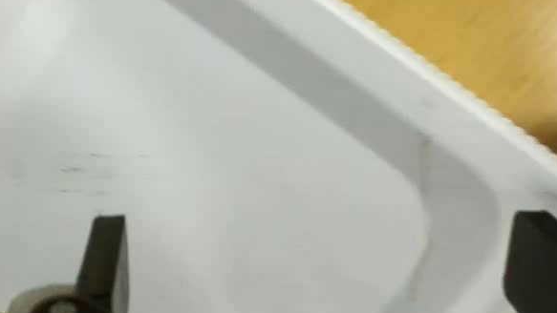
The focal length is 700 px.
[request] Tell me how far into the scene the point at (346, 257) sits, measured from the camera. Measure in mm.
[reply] The camera is 310 millimetres from the point at (346, 257).
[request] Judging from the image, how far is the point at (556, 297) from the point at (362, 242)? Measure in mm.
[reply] approx 164 millimetres
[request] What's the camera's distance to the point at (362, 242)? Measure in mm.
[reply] 309 millimetres, roughly.
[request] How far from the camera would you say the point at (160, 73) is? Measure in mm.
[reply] Maybe 309 millimetres.
